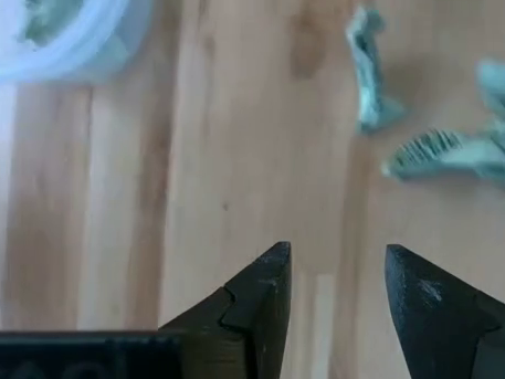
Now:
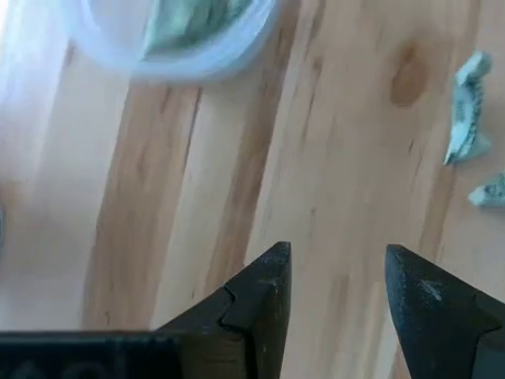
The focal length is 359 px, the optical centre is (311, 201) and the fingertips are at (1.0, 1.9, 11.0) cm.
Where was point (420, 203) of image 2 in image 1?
[338, 182]
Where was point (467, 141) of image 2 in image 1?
[376, 108]
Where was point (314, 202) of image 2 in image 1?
[224, 196]
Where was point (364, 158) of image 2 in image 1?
[272, 140]
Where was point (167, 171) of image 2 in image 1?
[69, 184]
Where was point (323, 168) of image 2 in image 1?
[230, 158]
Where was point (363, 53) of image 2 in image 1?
[257, 26]
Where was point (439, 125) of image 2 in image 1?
[346, 94]
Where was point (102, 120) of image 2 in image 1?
out of view
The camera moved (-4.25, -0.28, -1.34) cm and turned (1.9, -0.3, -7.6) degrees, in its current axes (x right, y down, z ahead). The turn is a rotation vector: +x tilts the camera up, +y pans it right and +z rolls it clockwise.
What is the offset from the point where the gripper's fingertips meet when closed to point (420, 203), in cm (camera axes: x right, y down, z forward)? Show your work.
Match in image 1: (338, 182)
Lens distortion: small
Without the rotation = (338, 182) rotated by (-1.9, 0.3, 7.6) degrees = (341, 198)
Shift in x = 341 - 420 = -79 px
Pixels from centre = 341 - 311 = 30 px
Depth = (focal length · move right - pixels from centre · move ahead) / shift = (359 · (-4.25) - 30 · (-1.34)) / (-79) = (-1525.75 - (-40.2)) / (-79) = -1485.55 / (-79) = 18.8 cm
Right of the camera = (x - centre x) · depth / focal length = (420 - 311) · 18.8 / 359 = 5.7 cm
Down from the camera = (y - centre y) · depth / focal length = (203 - 201) · 18.8 / 359 = 0.1 cm
Offset = (right, down, depth) - fingertips = (5.7, 0.1, 18.8) - (1.0, 1.9, 11.0) = (4.7, -1.8, 7.8) cm
Between the fingers? no
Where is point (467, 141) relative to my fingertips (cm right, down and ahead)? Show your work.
Match in image 1: (376, 108)
Lens distortion: small
Without the rotation = (376, 108) rotated by (-1.9, 0.3, 7.6) degrees = (388, 130)
Shift in x = 388 - 467 = -79 px
Pixels from centre = 388 - 311 = 77 px
Depth = (focal length · move right - pixels from centre · move ahead) / shift = (359 · (-4.25) - 77 · (-1.34)) / (-79) = (-1525.75 - (-103.18)) / (-79) = -1422.57 / (-79) = 18.0 cm
Right of the camera = (x - centre x) · depth / focal length = (467 - 311) · 18.0 / 359 = 7.8 cm
Down from the camera = (y - centre y) · depth / focal length = (141 - 201) · 18.0 / 359 = -3.0 cm
Offset = (right, down, depth) - fingertips = (7.8, -3.0, 18.0) - (1.0, 1.9, 11.0) = (6.8, -4.9, 7.0) cm
Between the fingers? no
